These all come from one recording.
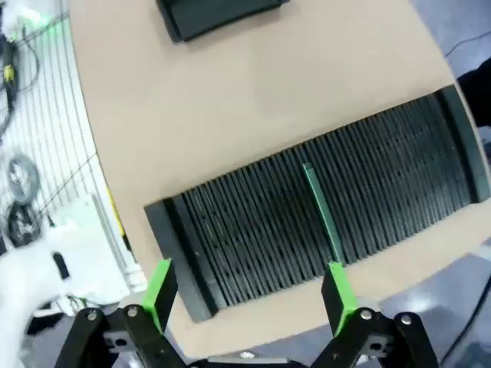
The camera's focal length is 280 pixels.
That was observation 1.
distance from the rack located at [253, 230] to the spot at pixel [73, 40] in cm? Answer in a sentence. They're about 49.6cm apart.
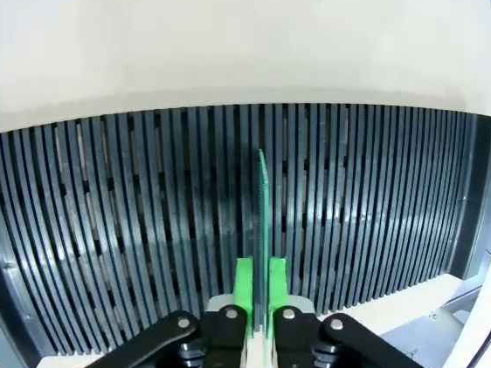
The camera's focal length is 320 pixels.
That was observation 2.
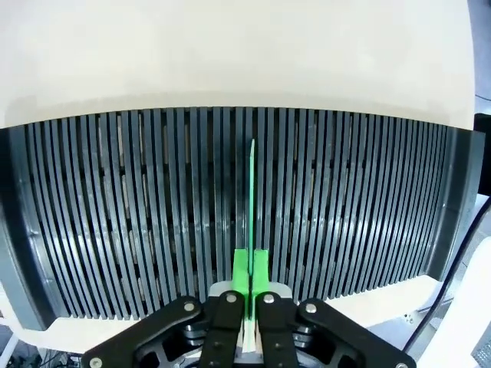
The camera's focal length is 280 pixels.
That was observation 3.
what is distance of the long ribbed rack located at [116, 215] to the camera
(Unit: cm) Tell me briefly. About 18.9cm.
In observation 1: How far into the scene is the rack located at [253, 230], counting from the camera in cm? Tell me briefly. Somewhere near 36.4cm.
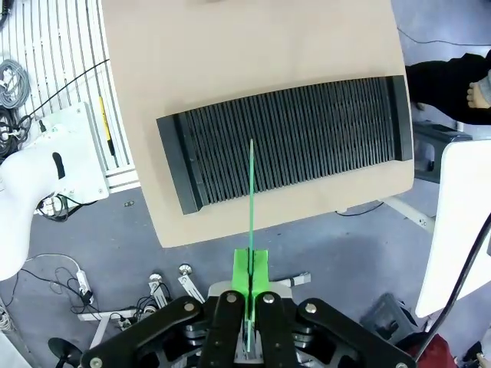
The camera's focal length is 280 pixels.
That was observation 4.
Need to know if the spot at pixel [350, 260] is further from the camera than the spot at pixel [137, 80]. yes
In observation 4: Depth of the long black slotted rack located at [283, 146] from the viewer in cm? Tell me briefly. About 50.2cm from the camera.
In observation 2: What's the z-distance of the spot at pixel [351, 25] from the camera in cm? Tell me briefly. Roughly 21.3cm from the viewpoint.
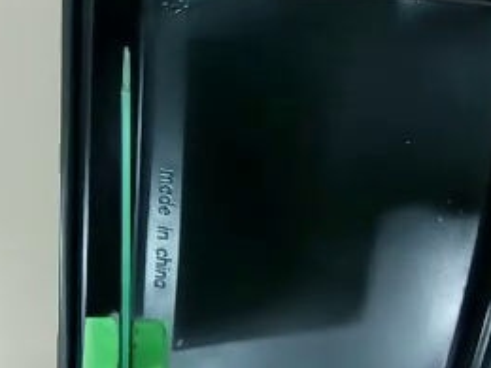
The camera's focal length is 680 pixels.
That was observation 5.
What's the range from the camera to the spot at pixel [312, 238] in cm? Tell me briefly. About 21.2cm from the camera.
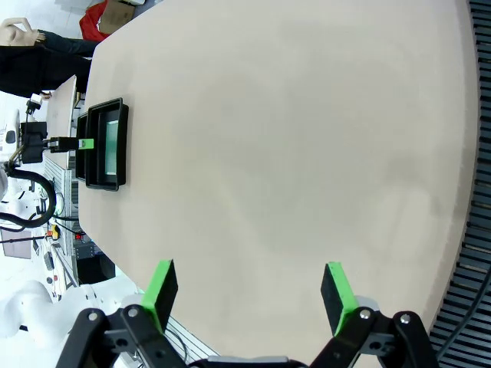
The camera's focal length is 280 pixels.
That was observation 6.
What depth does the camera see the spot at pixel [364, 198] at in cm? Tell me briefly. Depth: 23.5cm.
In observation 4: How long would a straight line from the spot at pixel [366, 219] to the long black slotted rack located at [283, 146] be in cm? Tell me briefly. Around 135.6cm, point to point.
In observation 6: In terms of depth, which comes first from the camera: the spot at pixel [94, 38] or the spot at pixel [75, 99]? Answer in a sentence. The spot at pixel [75, 99] is in front.
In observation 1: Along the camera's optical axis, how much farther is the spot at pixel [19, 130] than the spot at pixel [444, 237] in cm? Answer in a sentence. The gap is 22.0cm.
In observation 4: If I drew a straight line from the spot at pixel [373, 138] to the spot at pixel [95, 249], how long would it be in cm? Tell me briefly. 159.8cm or so.
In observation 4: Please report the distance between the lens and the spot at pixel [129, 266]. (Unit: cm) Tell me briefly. 154.0cm.
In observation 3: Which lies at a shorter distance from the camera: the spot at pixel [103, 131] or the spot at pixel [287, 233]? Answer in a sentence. The spot at pixel [103, 131] is the nearer one.
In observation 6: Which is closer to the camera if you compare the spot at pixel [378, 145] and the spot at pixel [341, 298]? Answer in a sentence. It looks like the spot at pixel [341, 298] is nearer.
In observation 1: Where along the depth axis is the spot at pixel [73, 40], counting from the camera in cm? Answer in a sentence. The camera is 40.4cm from the spot at pixel [73, 40].
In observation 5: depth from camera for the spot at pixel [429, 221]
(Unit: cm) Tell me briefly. About 19.8cm.
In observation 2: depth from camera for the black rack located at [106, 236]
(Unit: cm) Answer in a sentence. That's 18.7cm.
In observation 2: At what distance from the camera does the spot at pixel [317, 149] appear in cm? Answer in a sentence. It's 21.2cm away.
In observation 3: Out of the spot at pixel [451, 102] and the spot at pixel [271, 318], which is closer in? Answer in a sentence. It's the spot at pixel [271, 318].
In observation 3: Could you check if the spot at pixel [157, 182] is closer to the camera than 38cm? yes
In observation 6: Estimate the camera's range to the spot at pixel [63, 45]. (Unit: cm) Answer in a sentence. The depth is 211.5cm.
